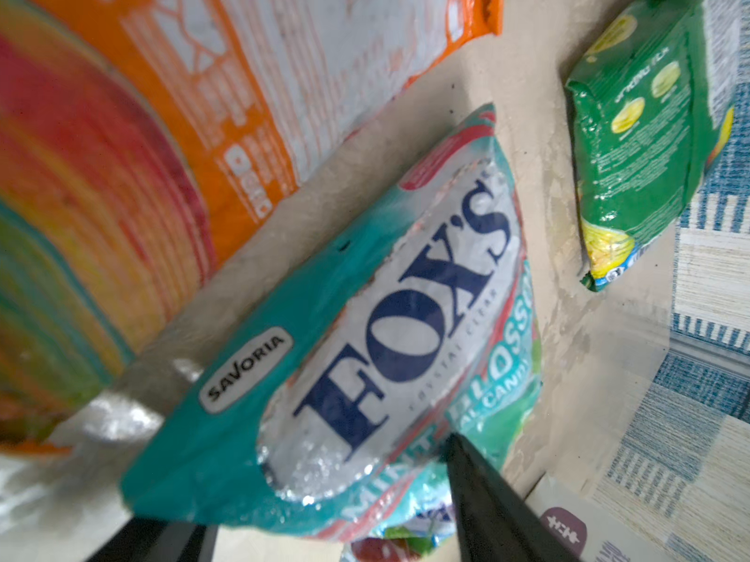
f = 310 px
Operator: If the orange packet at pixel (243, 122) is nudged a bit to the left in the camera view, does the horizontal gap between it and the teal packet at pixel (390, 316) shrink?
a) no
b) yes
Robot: a
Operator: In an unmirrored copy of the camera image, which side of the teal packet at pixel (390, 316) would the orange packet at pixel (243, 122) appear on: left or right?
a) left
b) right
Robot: a
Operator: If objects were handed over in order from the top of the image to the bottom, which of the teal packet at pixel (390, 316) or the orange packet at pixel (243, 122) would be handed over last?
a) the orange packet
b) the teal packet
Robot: b
